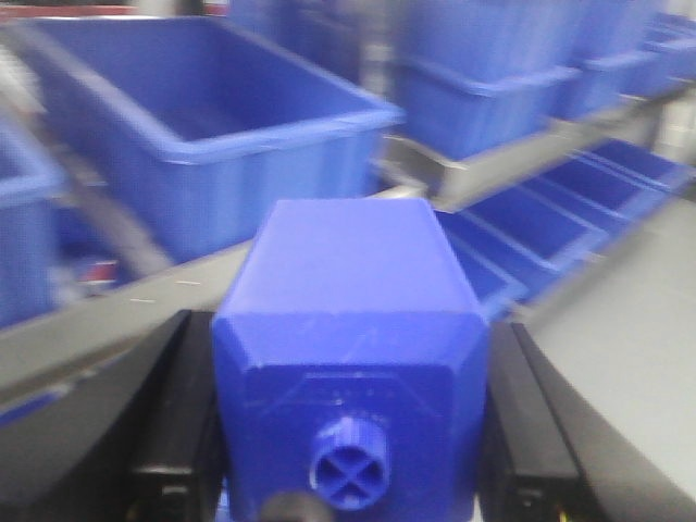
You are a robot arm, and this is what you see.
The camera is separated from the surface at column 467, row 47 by 0.889 meters.
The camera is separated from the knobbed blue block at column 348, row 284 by 0.095 meters.
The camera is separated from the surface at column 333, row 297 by 0.091 meters.
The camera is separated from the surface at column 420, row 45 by 0.945 meters.
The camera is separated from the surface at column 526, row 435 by 0.080 meters.
